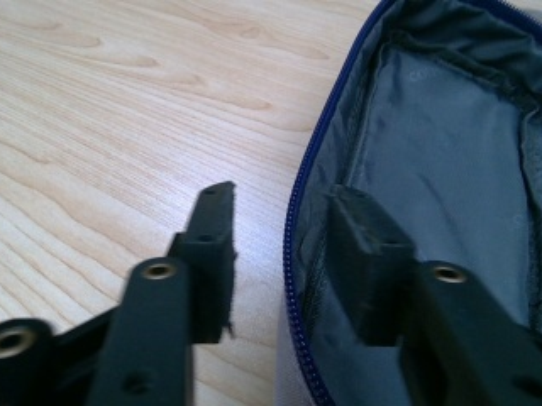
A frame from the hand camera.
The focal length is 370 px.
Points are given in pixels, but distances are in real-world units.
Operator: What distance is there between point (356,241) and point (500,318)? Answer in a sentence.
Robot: That's roughly 29 mm.
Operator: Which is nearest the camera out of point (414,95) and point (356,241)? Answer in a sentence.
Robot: Point (356,241) is nearer the lens.
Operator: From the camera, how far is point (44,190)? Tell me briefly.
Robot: About 184 mm.
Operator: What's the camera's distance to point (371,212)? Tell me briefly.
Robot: 89 mm, roughly.
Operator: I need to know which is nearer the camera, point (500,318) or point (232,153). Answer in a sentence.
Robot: Point (500,318) is the nearer one.
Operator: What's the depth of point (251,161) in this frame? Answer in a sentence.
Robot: Its depth is about 196 mm.
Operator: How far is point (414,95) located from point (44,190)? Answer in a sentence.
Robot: It comes to 199 mm.
